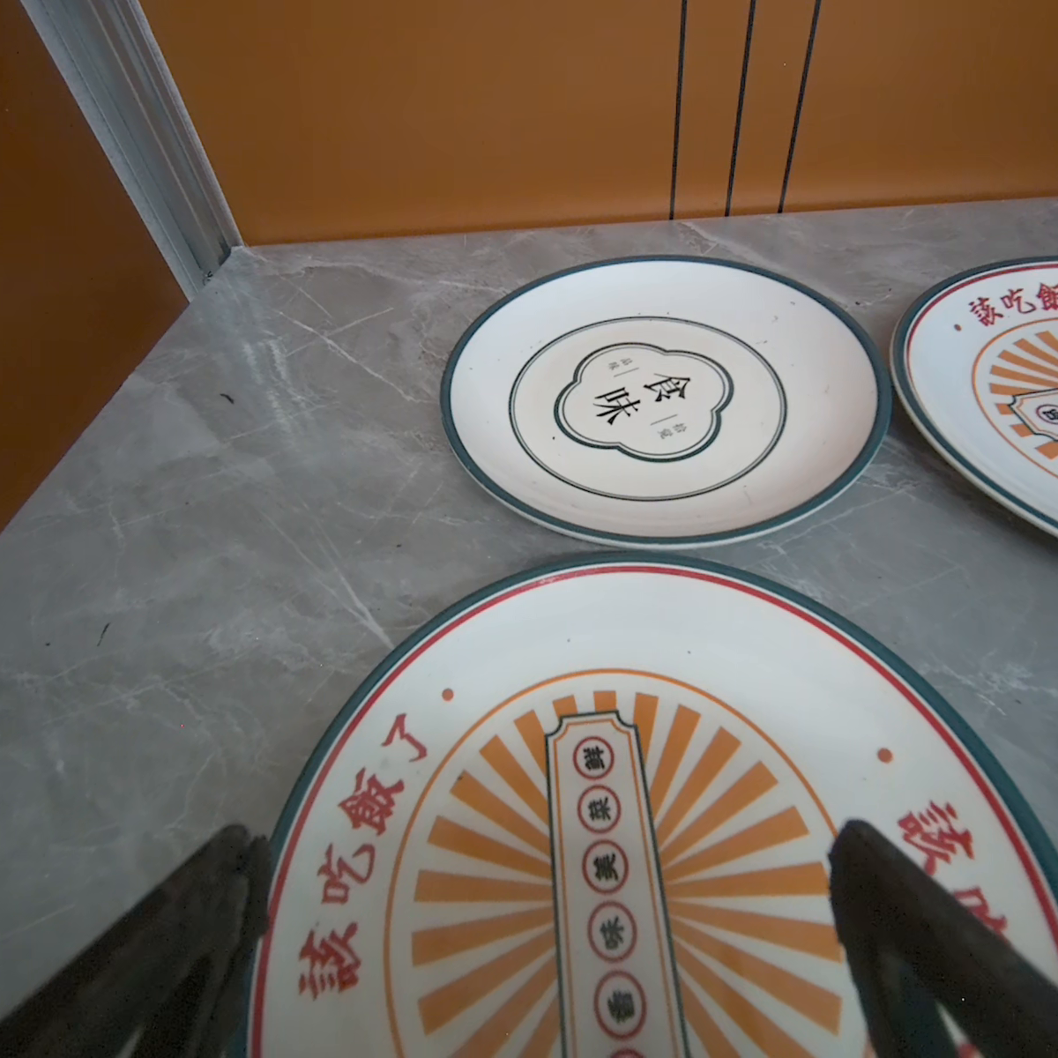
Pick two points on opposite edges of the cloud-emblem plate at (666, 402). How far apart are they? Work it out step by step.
Physical span: about 17.5 cm
Opposite edges: (441, 402), (890, 402)
Apparent span = 890 - 441 = 449 px
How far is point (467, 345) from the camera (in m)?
0.274
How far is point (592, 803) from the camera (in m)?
0.161
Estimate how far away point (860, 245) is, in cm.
33.3
